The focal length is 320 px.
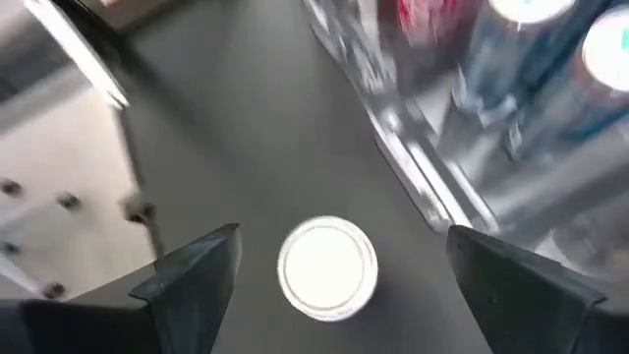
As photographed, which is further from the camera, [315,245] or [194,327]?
[315,245]

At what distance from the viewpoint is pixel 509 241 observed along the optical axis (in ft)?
0.948

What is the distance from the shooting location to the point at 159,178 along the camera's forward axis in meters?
0.394

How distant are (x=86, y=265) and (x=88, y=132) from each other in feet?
2.255

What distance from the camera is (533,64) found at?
0.242m

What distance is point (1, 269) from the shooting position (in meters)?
1.307

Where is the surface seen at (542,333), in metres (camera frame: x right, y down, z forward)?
(0.049, 0.033, 0.068)

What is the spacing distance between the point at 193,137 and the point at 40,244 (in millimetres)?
1609

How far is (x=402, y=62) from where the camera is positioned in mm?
366

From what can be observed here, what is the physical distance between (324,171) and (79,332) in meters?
0.311

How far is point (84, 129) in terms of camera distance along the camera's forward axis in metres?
1.651

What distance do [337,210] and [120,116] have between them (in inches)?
13.18

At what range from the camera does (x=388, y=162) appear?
1.102 ft

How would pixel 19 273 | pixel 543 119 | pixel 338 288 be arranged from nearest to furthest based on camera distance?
1. pixel 338 288
2. pixel 543 119
3. pixel 19 273

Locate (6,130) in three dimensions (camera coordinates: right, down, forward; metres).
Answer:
(-1.747, -0.278, 1.786)

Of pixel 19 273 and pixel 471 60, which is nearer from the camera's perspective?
pixel 471 60

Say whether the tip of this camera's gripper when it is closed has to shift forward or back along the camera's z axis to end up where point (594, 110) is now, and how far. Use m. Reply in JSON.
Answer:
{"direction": "forward", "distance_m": 0.087}

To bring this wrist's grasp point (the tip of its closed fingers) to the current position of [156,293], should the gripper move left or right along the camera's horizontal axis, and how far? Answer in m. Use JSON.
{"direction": "left", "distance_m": 0.040}

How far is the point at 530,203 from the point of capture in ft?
0.966

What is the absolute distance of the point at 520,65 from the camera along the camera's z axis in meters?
0.239

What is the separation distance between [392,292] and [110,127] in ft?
5.776

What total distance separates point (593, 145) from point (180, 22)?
0.532 m

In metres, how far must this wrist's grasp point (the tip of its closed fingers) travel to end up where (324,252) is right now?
0.097

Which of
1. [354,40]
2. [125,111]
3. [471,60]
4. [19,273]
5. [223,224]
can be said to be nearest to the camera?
[471,60]

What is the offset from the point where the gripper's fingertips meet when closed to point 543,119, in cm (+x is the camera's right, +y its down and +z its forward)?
(15.8, -6.3, 12.3)

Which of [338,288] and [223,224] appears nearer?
[338,288]

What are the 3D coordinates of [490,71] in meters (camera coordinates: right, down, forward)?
(0.139, -0.086, 0.250)
